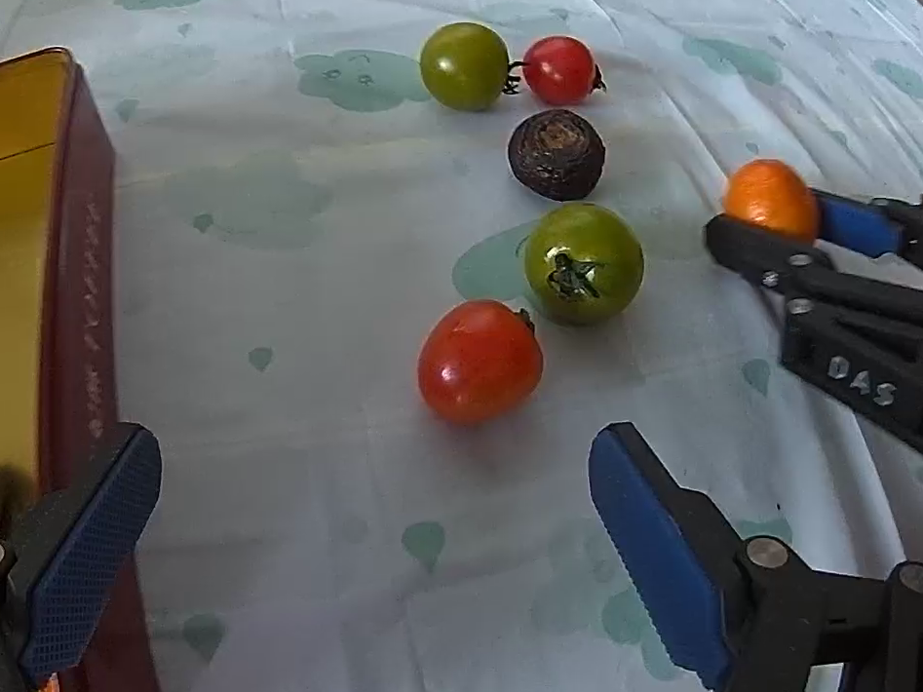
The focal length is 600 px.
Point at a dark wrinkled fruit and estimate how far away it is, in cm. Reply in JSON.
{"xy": [555, 150], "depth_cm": 20.5}
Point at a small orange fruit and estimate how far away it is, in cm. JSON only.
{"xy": [766, 195], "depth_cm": 17.2}
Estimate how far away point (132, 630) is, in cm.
12.1
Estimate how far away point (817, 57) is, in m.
0.292
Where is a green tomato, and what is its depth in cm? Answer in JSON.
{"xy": [582, 251], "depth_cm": 16.6}
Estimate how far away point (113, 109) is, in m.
0.248
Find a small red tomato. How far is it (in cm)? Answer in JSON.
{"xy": [479, 362], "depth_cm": 15.1}
